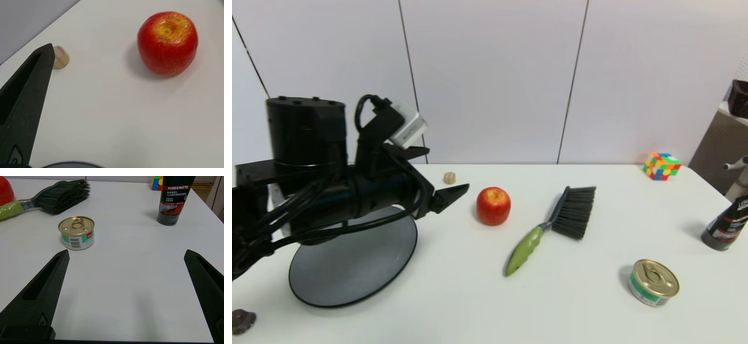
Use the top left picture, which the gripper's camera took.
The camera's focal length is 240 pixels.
[request] Not the length, the width: how wide is the apple located at x=167, y=43? (Unit: millimetres) Digits only.
[reply] 74
[request] Find the distance between the apple located at x=167, y=43 and the camera. (Unit: millimetres) Digits only.
[reply] 278
